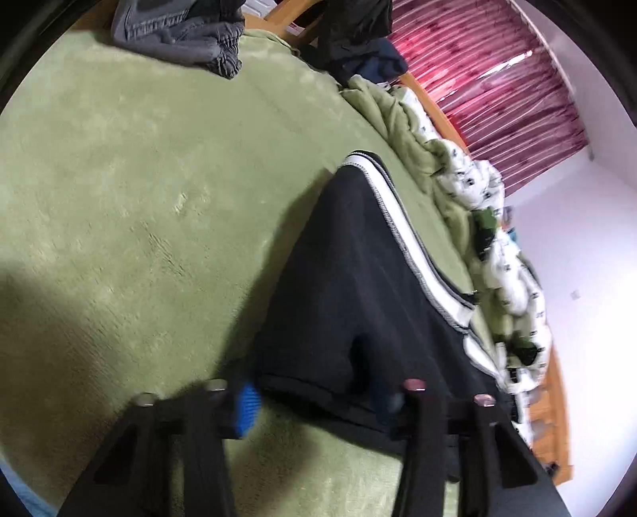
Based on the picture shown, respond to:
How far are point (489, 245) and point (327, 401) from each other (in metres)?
0.92

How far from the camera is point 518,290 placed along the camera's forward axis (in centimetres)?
68.2

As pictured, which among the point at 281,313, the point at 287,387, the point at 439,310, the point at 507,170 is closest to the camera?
the point at 287,387

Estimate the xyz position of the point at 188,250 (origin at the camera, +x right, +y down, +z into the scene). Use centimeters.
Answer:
(-5.8, -1.2, 10.2)

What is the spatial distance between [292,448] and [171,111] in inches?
8.53

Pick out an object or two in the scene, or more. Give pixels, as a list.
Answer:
- black pants [358, 294]

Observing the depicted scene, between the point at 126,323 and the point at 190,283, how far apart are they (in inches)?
1.36

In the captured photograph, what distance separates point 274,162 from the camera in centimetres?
18.7

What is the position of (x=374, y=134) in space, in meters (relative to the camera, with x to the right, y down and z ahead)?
(0.169, -0.402, 0.596)

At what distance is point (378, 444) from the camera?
0.13 meters

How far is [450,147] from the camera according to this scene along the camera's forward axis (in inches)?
24.11

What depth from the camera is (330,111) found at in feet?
1.33

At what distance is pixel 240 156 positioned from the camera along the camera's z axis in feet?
0.52

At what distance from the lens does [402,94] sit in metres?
0.68

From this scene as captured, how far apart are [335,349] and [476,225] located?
88.5 cm

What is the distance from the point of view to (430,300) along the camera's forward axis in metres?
0.26

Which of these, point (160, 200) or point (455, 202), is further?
point (455, 202)

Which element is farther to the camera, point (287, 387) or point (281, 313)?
point (281, 313)
